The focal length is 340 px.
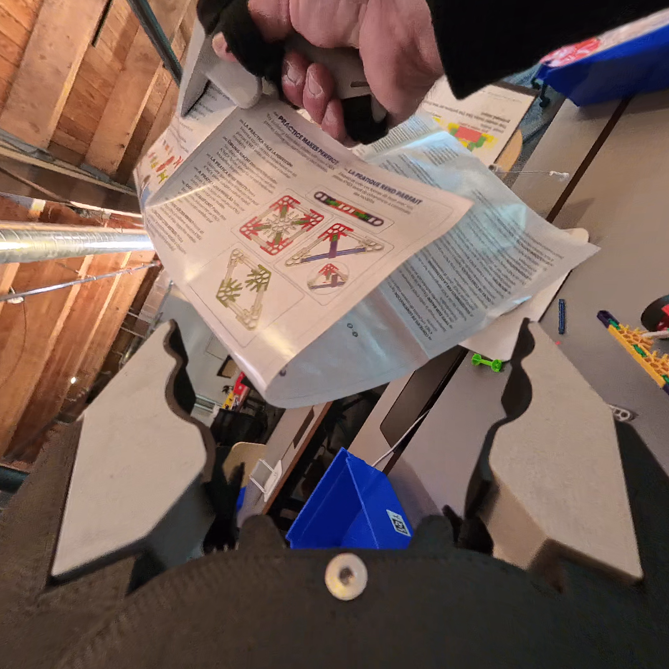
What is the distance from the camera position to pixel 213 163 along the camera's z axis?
25.2 cm

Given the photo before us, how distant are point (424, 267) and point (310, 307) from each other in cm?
13.2

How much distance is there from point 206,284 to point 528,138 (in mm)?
1677

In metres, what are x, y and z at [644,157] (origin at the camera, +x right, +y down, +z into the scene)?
(0.424, -0.240, 0.441)

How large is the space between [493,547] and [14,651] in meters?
0.080

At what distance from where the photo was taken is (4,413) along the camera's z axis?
441.4cm

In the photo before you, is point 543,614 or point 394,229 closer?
point 543,614

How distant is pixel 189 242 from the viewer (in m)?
0.236

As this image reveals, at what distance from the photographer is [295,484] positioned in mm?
2198

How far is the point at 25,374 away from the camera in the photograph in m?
4.358

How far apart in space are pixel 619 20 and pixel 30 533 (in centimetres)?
24.9

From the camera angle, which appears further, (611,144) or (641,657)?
(611,144)

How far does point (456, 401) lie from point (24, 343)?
5.408 meters

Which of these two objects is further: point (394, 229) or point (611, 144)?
point (611, 144)

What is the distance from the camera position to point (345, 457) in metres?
0.595

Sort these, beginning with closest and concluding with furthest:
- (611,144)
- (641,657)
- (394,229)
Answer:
(641,657) < (394,229) < (611,144)

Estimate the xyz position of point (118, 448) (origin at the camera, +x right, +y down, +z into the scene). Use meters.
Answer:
(-0.046, 0.025, 0.075)

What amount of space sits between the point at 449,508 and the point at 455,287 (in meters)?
0.326

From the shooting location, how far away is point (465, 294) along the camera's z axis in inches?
10.81

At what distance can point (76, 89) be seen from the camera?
328.0cm

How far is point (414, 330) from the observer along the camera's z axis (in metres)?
0.244

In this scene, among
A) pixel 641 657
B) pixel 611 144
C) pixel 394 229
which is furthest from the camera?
pixel 611 144

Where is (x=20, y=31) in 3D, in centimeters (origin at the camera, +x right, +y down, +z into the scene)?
(-216.7, -210.6, 252.7)
